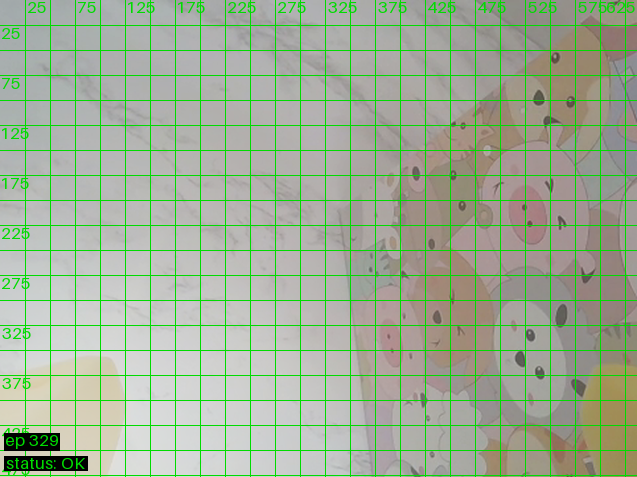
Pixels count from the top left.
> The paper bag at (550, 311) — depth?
approximately 22.0cm
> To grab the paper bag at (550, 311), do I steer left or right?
right
